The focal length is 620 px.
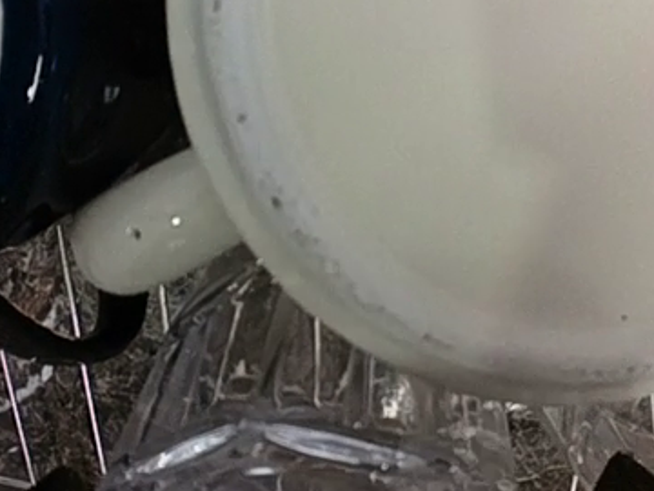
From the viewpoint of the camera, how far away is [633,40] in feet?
0.192

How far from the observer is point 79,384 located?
0.213 metres

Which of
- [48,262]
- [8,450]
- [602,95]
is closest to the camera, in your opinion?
[602,95]

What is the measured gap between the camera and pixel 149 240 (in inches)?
3.25

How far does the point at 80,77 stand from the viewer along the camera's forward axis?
0.241ft

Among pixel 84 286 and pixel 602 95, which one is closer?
pixel 602 95

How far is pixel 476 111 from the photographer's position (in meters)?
0.063

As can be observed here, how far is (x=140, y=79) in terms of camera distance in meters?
0.086

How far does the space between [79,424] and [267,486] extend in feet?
0.557

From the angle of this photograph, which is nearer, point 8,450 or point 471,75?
point 471,75

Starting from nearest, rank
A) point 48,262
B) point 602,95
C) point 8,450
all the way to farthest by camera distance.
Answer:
point 602,95 → point 48,262 → point 8,450

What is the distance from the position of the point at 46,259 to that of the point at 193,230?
0.141 metres

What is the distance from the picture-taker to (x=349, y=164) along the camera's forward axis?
0.217ft

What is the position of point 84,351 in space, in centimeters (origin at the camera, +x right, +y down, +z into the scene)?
(-4.9, 2.2, 12.0)

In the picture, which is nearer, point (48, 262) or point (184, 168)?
point (184, 168)

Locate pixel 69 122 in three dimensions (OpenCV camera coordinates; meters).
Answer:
(-0.033, -0.015, 0.075)

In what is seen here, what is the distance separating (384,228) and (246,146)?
1.7 centimetres

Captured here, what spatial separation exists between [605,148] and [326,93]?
3.1cm

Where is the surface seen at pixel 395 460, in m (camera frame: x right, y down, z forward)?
(0.009, 0.028, 0.077)

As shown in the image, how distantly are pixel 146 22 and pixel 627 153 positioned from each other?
2.69 inches

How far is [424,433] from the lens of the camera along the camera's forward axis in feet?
0.261

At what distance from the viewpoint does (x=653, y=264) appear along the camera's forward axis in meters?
0.066

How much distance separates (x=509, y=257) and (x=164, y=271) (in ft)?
0.155
